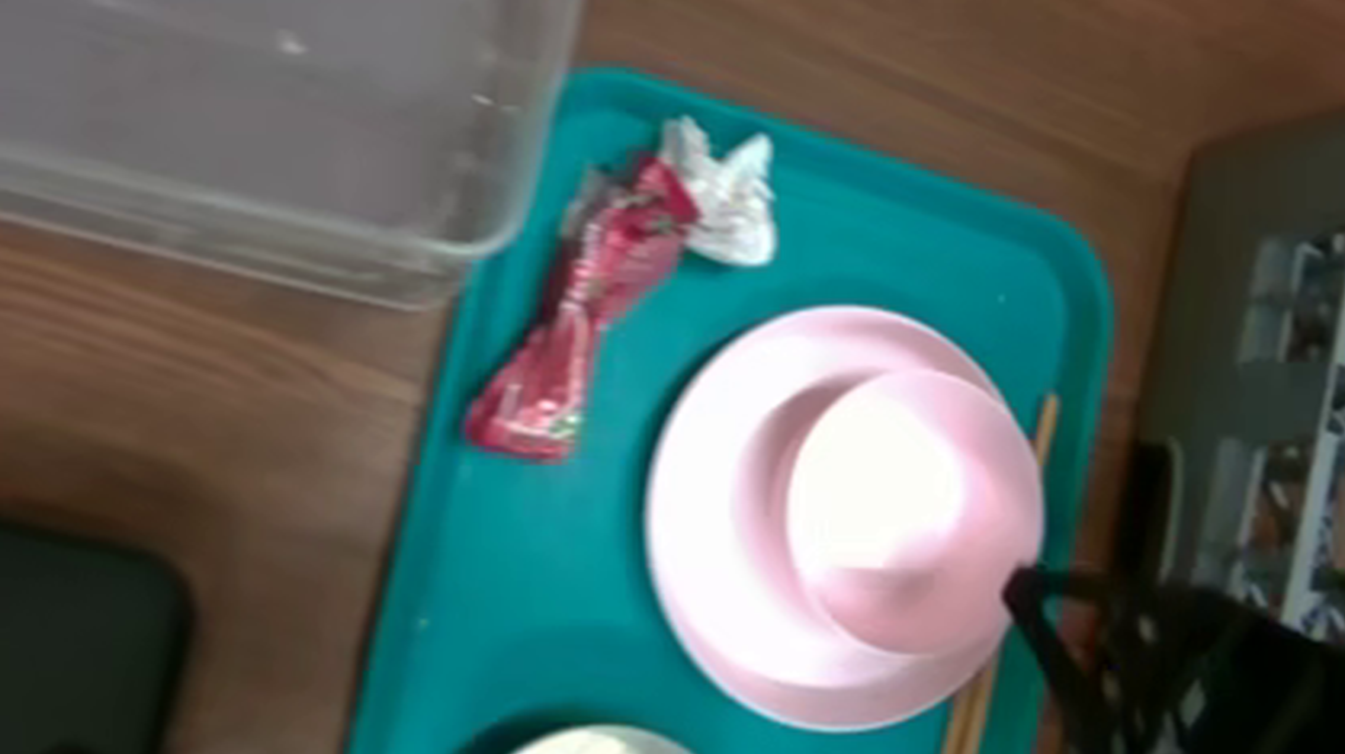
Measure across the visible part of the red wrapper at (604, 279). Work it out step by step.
Physical span: about 13.1 cm
Endpoints: (507, 454), (667, 168)
Span in the image = sqrt((667 - 507)^2 + (454 - 168)^2) = 328 px
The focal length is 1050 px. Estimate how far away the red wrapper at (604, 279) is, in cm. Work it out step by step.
Depth = focal length * physical span / span in the image = 1050 * 13.1 / 328 = 41.9 cm
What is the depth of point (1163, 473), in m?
0.509
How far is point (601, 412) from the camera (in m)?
0.455
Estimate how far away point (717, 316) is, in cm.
46.9
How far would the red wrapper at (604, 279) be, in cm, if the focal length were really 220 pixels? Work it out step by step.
Depth = focal length * physical span / span in the image = 220 * 13.1 / 328 = 8.8 cm
